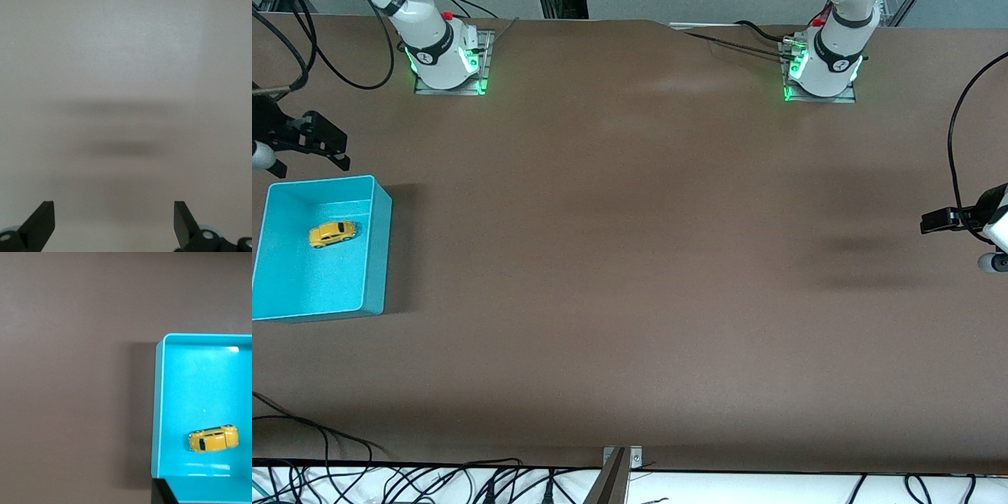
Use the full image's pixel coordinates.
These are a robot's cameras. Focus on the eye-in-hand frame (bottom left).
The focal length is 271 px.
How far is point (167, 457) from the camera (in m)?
0.610
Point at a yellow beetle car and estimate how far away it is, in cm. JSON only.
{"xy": [213, 439], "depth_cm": 56.7}
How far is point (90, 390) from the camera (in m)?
0.601
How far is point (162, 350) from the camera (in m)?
0.479
